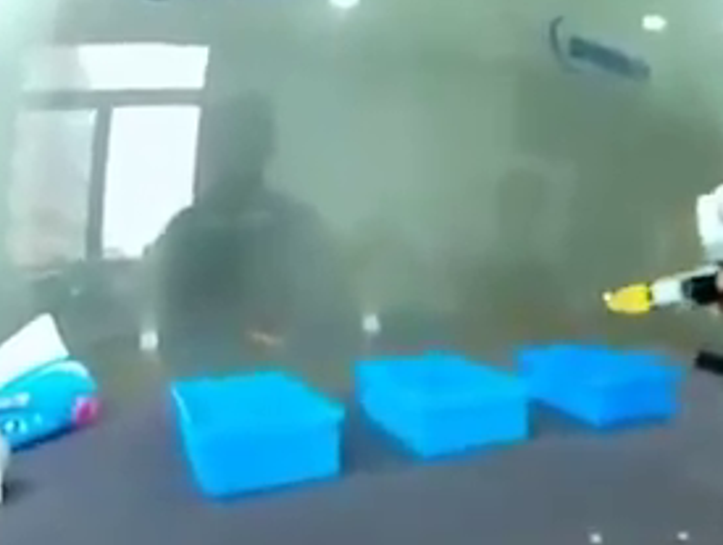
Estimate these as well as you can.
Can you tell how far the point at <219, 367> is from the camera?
approximately 67.1 cm
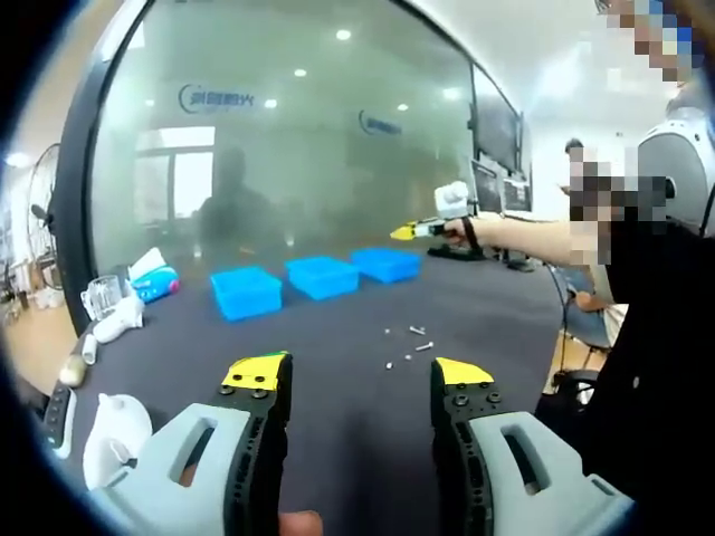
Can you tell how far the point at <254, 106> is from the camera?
approximately 54.1 cm
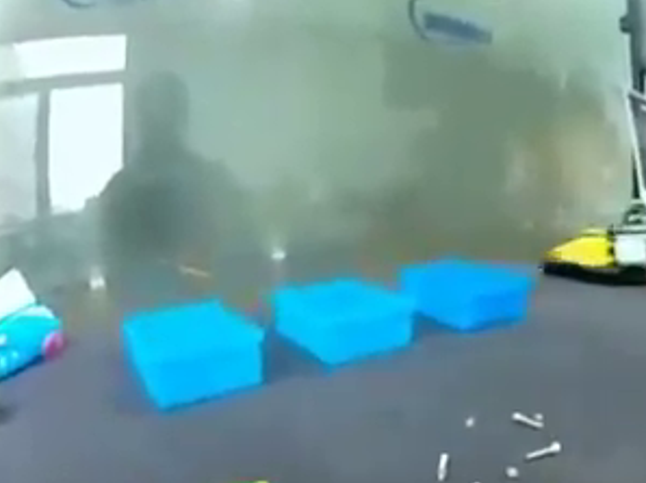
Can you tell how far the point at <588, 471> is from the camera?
approximately 23.3 cm
